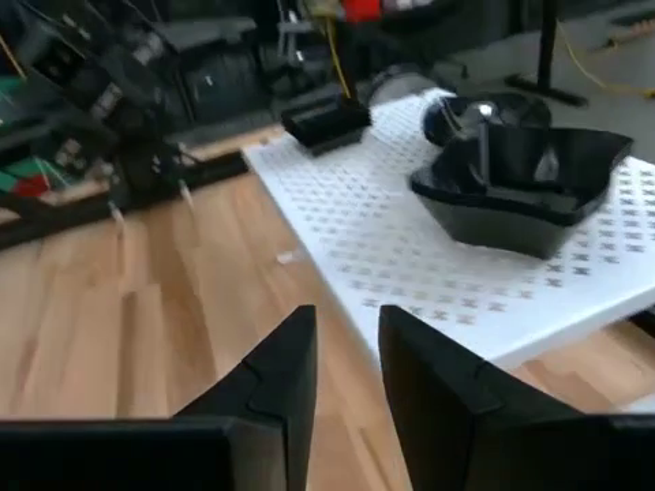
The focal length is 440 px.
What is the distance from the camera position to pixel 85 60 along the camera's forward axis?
44.5 centimetres

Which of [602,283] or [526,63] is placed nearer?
[602,283]

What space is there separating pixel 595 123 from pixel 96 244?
9.145 feet

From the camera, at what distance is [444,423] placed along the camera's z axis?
6.8cm

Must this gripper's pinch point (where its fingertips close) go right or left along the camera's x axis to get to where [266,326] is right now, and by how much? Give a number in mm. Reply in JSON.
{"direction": "left", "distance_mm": 64}

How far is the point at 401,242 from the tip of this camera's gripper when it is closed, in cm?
15.1

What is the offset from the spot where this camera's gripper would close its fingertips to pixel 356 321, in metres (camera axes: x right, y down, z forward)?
(0.007, 0.017, 0.101)

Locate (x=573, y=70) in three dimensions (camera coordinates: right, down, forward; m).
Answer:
(1.800, -1.284, 3.272)

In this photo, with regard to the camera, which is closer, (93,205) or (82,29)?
(82,29)

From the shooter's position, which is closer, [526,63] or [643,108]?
[643,108]

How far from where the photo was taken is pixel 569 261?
0.22 metres

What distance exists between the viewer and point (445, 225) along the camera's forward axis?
0.793 ft

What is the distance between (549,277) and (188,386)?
29.4 cm

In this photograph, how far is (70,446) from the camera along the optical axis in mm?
34

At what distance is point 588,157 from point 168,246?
0.48 metres

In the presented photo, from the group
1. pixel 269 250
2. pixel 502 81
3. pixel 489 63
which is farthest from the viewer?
pixel 489 63

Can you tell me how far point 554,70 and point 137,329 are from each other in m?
3.73

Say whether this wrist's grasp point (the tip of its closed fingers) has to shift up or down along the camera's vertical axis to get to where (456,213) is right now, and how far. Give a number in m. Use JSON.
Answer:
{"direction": "up", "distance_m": 0.035}

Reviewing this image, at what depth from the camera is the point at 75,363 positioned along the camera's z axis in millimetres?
415

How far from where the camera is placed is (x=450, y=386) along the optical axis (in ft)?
0.21

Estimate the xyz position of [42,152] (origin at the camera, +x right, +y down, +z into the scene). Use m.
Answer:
(-0.300, -0.098, 0.450)

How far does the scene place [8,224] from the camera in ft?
2.20

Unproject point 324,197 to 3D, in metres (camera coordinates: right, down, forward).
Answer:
(-0.003, -0.035, 0.316)

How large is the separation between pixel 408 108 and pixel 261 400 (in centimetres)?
41.8

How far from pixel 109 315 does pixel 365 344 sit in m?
0.37

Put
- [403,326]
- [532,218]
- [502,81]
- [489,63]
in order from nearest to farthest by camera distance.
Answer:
[403,326] → [532,218] → [502,81] → [489,63]

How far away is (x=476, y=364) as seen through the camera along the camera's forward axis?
0.07 meters
